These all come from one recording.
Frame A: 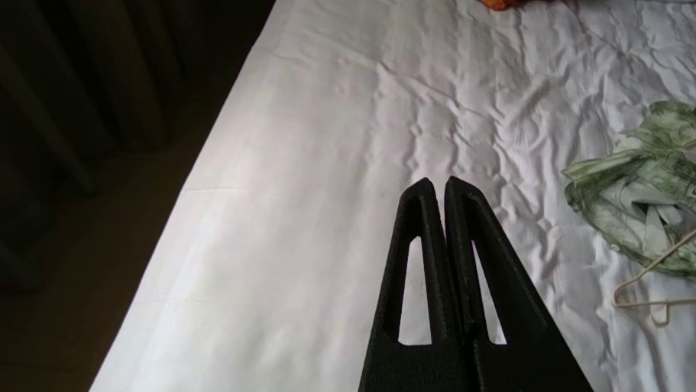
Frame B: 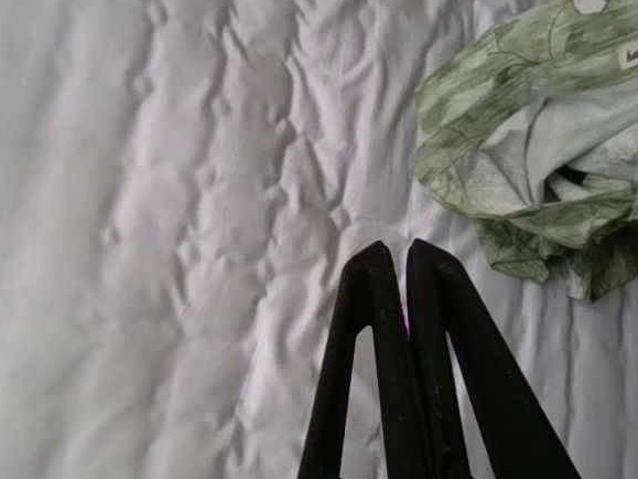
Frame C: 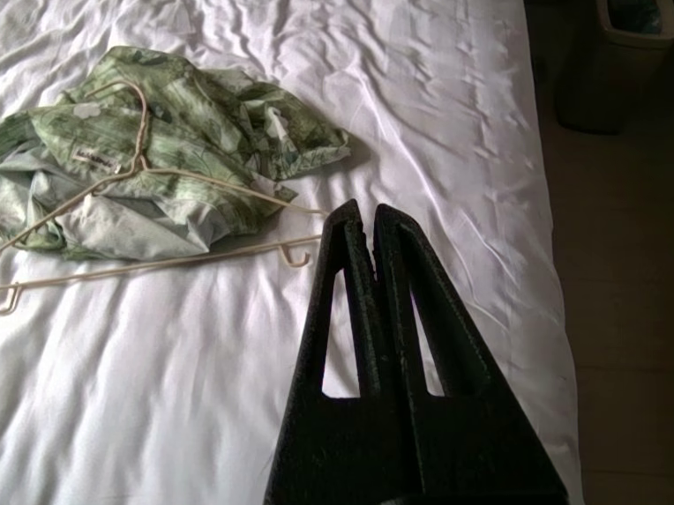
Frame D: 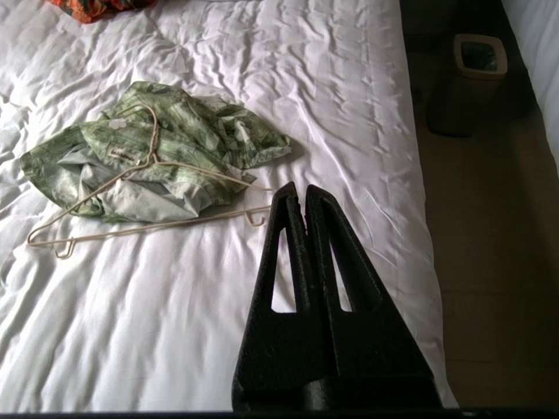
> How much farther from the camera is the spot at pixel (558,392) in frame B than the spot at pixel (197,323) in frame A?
12.9cm
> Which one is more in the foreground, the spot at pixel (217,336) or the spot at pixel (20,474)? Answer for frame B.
The spot at pixel (20,474)
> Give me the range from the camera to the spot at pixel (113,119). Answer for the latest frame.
Approx. 62.6cm
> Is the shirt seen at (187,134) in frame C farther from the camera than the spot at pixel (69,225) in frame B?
Yes
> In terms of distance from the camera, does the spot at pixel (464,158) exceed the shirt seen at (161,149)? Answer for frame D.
Yes
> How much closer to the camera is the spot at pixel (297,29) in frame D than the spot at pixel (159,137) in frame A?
50.3cm
